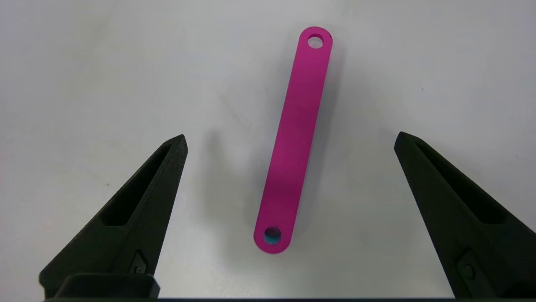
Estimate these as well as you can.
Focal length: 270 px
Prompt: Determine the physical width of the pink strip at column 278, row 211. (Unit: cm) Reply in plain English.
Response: Edge to edge, the pink strip at column 278, row 211 spans 2.0 centimetres.

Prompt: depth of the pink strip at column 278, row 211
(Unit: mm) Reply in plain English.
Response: In this image, the depth of the pink strip at column 278, row 211 is roughly 144 millimetres.

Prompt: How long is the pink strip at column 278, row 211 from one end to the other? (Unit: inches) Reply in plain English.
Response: Taking its longest dimension, the pink strip at column 278, row 211 measures about 5.1 inches.

